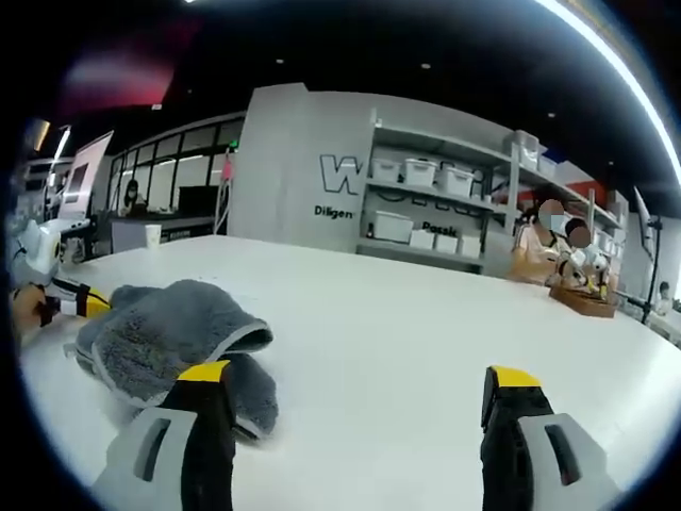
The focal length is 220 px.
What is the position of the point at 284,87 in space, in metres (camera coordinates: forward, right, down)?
(2.175, -0.904, -2.335)

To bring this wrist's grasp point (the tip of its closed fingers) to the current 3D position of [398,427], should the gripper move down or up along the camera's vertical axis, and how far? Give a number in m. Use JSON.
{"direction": "down", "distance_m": 0.091}

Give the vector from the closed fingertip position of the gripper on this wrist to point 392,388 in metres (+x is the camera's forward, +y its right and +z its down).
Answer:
(0.092, 0.031, 0.079)

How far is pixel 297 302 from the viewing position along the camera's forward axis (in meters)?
0.411

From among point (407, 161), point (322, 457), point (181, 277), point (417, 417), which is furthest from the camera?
point (407, 161)

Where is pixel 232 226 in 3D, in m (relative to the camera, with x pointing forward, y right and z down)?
(2.568, -1.549, -0.505)

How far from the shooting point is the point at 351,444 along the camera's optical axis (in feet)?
0.464

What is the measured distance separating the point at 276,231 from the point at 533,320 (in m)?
2.677

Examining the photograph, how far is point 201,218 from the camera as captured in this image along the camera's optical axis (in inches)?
83.48

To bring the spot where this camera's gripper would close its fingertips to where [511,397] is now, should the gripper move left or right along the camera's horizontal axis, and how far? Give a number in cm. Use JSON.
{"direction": "right", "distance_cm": 5.1}

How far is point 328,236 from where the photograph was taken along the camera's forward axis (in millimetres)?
2689

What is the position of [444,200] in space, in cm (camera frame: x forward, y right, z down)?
(246.8, 108.3, -77.6)

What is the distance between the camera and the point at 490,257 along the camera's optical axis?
1.323 meters

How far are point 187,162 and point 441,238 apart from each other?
173.30 inches

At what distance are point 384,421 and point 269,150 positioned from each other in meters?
2.916

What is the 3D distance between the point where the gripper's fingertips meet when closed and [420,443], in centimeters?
11.0

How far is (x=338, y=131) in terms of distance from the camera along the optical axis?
2406mm

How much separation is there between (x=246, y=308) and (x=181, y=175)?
14.703 ft

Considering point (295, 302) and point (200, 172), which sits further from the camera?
point (200, 172)

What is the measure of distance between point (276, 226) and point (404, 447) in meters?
2.748

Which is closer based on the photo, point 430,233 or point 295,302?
point 295,302

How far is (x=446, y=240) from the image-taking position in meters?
2.218

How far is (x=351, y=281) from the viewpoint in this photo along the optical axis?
0.598 meters

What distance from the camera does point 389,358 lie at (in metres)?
0.277

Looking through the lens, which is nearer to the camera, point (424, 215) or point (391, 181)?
point (391, 181)

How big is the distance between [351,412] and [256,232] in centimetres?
277.5

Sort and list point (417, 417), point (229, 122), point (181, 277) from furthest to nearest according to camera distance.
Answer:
1. point (229, 122)
2. point (181, 277)
3. point (417, 417)
